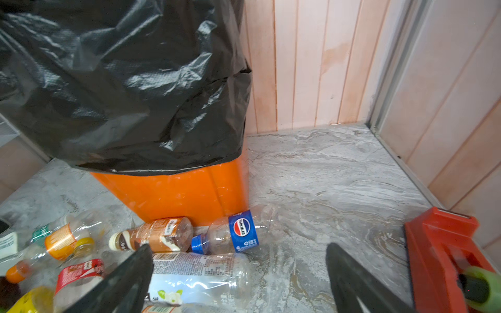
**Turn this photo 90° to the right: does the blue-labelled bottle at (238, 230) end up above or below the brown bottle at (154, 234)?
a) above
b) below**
b

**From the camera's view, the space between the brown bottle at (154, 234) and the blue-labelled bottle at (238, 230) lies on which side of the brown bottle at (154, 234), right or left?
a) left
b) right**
b

